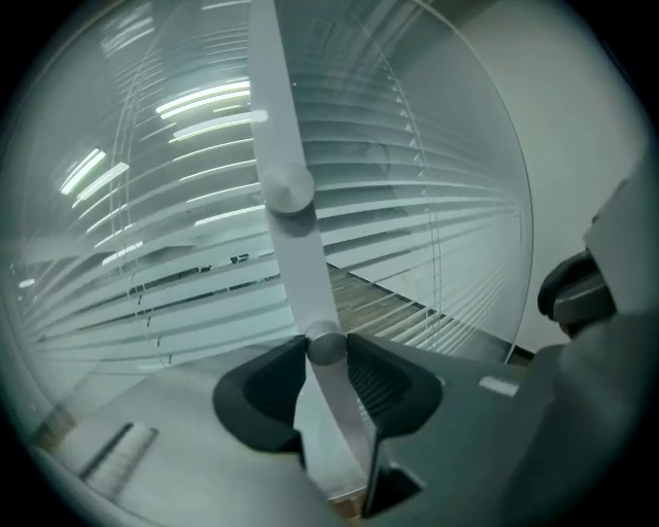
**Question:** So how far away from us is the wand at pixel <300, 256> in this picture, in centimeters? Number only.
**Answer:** 10.5

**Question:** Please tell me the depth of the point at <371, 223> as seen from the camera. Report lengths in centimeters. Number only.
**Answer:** 14.4

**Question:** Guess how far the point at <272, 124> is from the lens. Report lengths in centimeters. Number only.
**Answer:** 8.4

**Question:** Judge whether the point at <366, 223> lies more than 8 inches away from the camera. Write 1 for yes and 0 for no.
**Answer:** 0

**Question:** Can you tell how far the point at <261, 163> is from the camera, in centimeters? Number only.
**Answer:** 8.8

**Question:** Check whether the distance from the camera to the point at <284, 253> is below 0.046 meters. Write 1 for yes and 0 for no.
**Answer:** 0

